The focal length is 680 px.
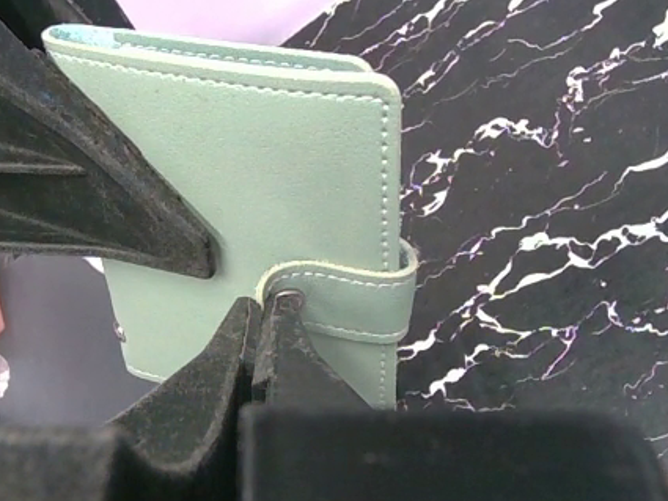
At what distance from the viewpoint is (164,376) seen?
0.195 meters

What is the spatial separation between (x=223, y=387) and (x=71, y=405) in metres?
0.665

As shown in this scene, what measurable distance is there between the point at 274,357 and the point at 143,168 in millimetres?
62

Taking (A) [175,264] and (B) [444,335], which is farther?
(B) [444,335]

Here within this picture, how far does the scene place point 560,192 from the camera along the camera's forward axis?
0.501 meters

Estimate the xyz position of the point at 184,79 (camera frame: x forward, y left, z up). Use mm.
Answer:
(127, 28, 33)

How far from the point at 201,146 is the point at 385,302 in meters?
0.051

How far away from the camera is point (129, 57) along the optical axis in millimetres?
129

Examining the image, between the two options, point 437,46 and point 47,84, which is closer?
point 47,84

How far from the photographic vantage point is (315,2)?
2.357ft

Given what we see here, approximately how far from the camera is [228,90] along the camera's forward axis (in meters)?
0.125

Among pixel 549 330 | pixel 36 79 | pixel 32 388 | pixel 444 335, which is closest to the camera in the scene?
pixel 36 79

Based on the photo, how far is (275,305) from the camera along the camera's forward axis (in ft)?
0.438

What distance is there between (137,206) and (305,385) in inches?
2.86

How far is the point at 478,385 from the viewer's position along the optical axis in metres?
0.480

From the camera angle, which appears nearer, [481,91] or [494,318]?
[494,318]

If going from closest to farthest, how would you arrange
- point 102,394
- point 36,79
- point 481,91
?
1. point 36,79
2. point 481,91
3. point 102,394

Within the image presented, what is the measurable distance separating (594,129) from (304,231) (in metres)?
0.422

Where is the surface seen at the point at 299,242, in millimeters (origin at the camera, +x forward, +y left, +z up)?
(146, 8, 2)

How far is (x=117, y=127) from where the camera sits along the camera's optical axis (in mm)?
142

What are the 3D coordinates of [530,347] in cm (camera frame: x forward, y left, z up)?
(47.1, -13.3, -6.6)

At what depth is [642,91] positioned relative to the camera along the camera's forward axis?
1.635ft

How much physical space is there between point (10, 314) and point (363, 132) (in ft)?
2.602
